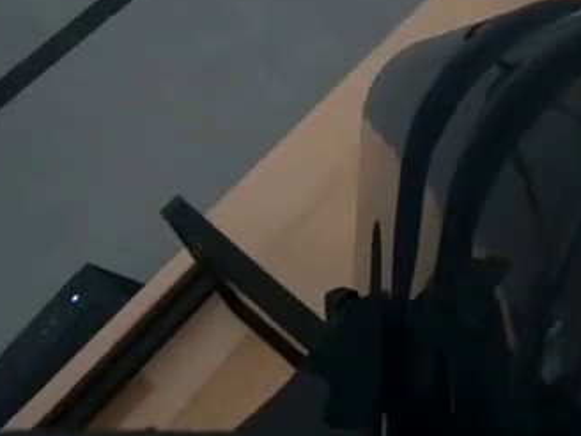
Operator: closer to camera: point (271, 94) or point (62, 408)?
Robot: Between point (271, 94) and point (62, 408), the one more in the foreground is point (62, 408).
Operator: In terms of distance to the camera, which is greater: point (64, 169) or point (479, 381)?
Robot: Ranking point (64, 169) and point (479, 381) by depth, the farther comes out as point (64, 169).
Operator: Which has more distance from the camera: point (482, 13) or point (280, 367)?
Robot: Between point (280, 367) and point (482, 13), the one lying at greater depth is point (280, 367).
